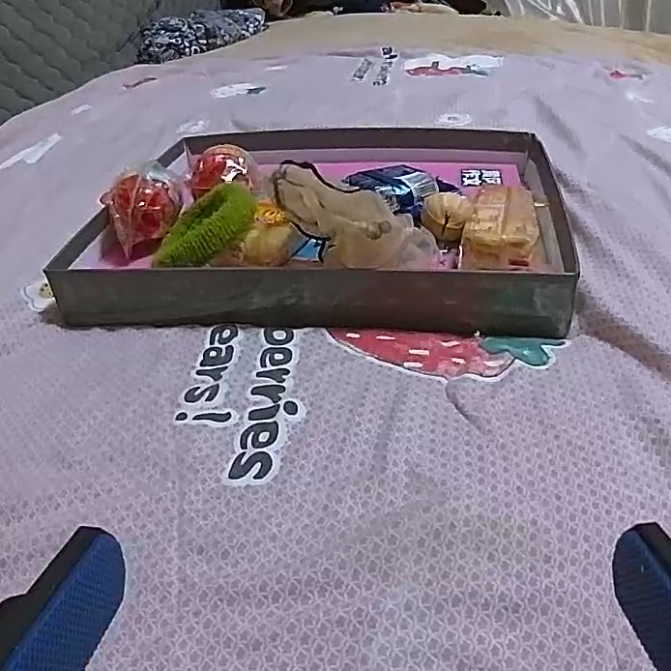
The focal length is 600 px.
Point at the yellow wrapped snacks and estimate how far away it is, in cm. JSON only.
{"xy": [500, 229], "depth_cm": 31.2}
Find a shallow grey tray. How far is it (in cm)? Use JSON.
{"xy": [319, 303], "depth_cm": 30.3}
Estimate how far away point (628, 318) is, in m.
0.284
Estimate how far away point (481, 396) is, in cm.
25.1
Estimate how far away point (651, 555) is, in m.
0.096
